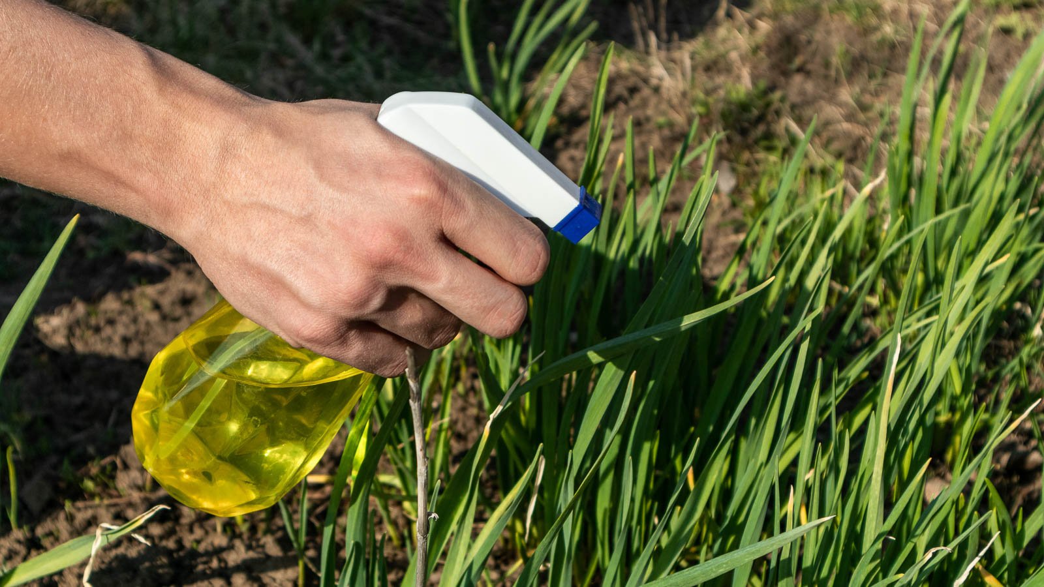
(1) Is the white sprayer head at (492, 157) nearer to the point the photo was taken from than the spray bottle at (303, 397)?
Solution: Yes.
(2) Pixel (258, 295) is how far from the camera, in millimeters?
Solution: 474 millimeters.
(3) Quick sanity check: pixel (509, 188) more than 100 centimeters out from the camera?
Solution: No.
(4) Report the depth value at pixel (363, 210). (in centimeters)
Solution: 45.3 centimeters.
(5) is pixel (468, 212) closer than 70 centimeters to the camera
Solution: Yes.
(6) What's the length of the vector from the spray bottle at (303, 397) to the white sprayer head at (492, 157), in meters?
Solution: 0.178 meters.
